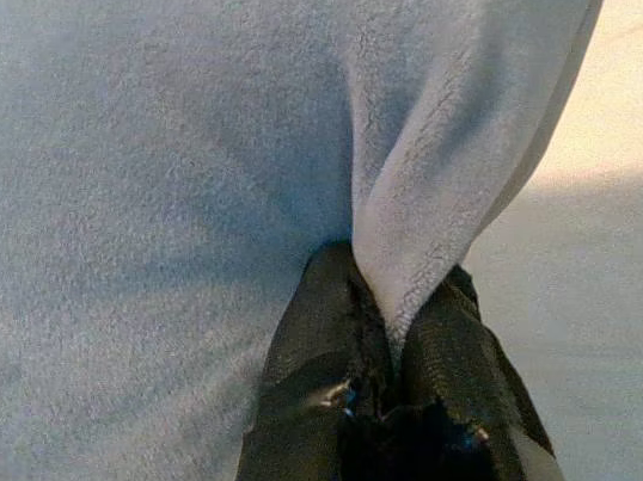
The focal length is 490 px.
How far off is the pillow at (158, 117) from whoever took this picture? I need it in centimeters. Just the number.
9.1
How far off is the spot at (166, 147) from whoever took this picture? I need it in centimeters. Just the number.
9.0
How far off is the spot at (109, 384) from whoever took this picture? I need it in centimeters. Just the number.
8.7
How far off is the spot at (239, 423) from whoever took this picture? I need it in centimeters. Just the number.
8.4
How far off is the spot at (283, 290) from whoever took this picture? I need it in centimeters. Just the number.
9.3
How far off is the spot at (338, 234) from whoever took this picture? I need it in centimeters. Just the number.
9.2
